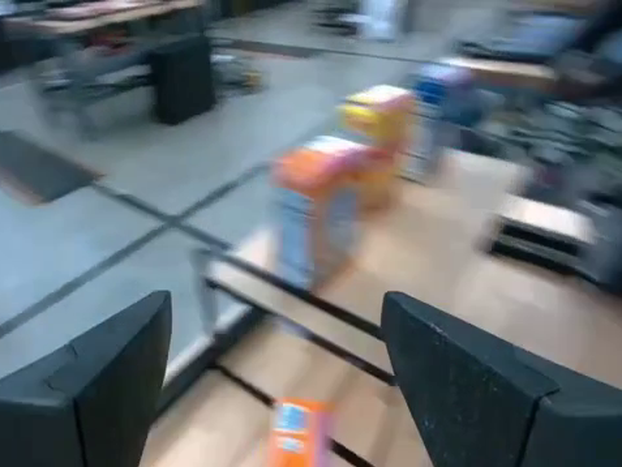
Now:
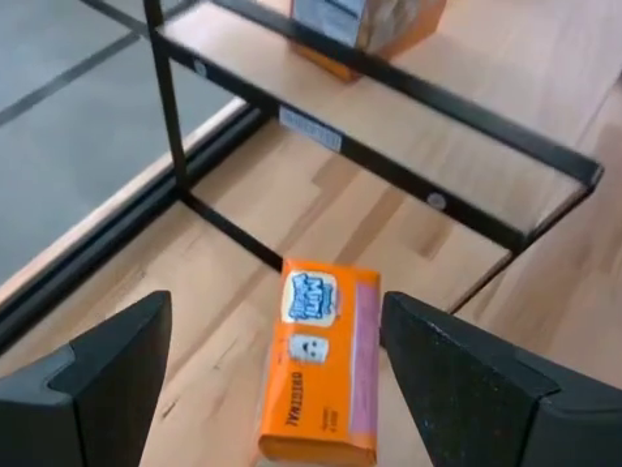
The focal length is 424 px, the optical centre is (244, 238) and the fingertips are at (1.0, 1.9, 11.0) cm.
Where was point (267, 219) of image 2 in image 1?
[268, 381]
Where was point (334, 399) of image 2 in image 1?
out of view
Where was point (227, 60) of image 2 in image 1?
[239, 288]
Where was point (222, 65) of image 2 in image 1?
[236, 291]
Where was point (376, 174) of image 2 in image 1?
[340, 358]
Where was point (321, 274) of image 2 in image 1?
[299, 406]
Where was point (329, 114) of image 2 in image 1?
[297, 321]
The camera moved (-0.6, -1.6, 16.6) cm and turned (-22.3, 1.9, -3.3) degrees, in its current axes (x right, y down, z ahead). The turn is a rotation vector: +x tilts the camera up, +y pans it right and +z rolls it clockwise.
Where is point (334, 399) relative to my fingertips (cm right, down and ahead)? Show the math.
Match in image 1: out of view, so can't triangulate
Estimated depth ≈ 14.2 cm
Right of the camera = (x − centre x) × depth ÷ focal length = (334 − 244) × 14.2 ÷ 424 = 3.0 cm
Down from the camera = (y − centre y) × depth ÷ focal length = (399 − 238) × 14.2 ÷ 424 = 5.4 cm
From the fingertips = (right, down, depth) − fingertips = (3.0, 5.4, 14.2) − (1.0, 1.9, 11.0) = (2.0, 3.5, 3.2) cm
If I closed now, would that point be between the fingertips? no
